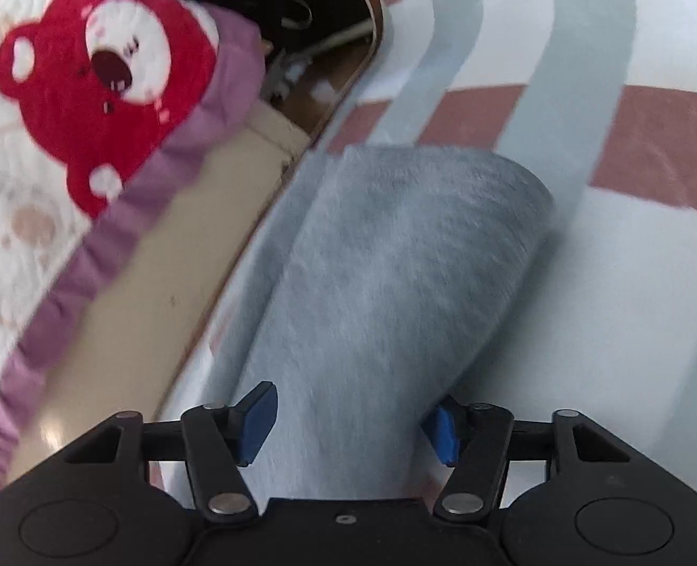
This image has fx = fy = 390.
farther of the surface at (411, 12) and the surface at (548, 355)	The surface at (411, 12).
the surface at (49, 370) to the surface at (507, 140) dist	0.421 metres.
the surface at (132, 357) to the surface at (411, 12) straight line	0.433 metres.
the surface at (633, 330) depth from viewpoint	0.125 metres.
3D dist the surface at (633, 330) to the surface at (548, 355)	0.039 metres.
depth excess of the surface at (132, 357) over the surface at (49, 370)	0.070 metres.
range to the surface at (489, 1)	0.233 metres.
